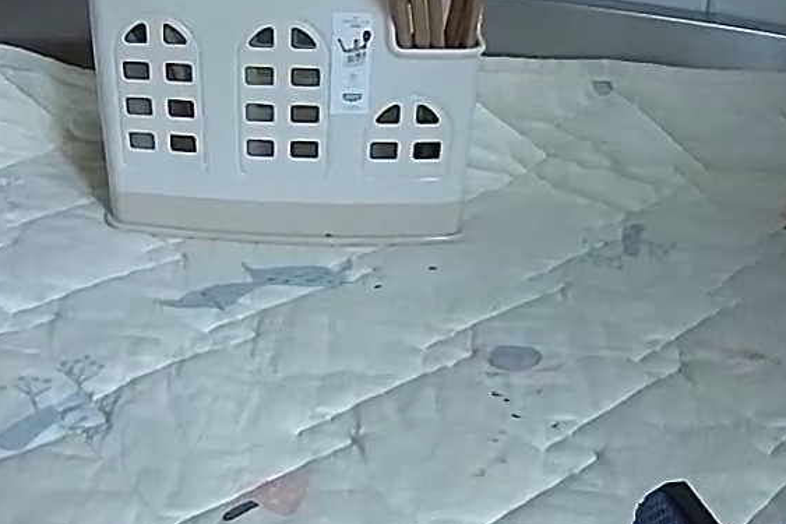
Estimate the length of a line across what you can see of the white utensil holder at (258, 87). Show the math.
Real size ~ 18.8 cm
Opposite edges: (101, 92), (475, 92)
Size in the image = 475 - 101 = 374 px
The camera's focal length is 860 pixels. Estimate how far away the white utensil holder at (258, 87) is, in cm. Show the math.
Distance from the camera = focal length * real size / size in the image = 860 * 18.8 / 374 = 43.2 cm
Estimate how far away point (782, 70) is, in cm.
44.4
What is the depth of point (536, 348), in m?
0.372
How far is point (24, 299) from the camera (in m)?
0.402
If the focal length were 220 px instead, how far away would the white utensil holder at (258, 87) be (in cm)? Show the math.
Distance from the camera = focal length * real size / size in the image = 220 * 18.8 / 374 = 11.1 cm
